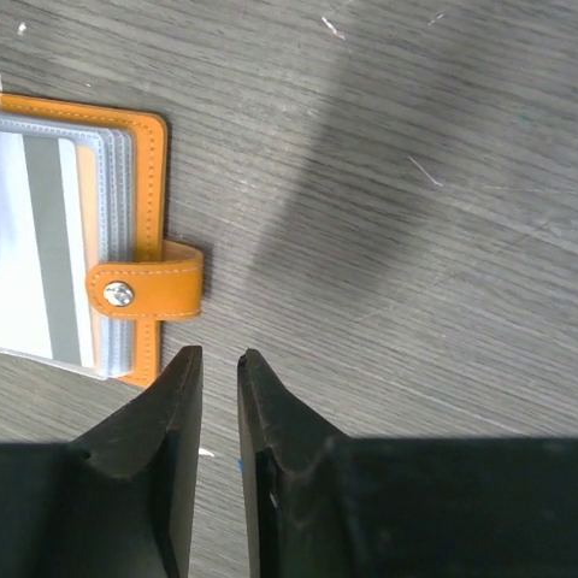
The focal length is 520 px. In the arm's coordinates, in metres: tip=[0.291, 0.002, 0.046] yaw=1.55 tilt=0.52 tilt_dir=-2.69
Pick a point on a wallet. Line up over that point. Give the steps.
Wallet: pixel (43, 169)
Spot straight below the gripper: (245, 304)
Offset right in the image ≈ -0.064 m
Offset up in the image ≈ 0.046 m
Image right, in the arm's axes = (cos(yaw), sin(yaw)) = (cos(1.55), sin(1.55)) = (0.021, 1.000)
Image up, in the arm's axes = (-sin(yaw), cos(yaw)) = (-1.000, 0.021)
Move = offset right * image right + offset up * image up = -0.064 * (0.021, 1.000) + 0.046 * (-1.000, 0.021) = (-0.047, -0.063) m
New position = tip + move = (0.291, 0.002) + (-0.047, -0.063) = (0.244, -0.061) m
Length of the move = sqrt((-0.047)^2 + (-0.063)^2) = 0.079 m
Lined up before the move (within 0.02 m)? 0.079 >= 0.02, so no
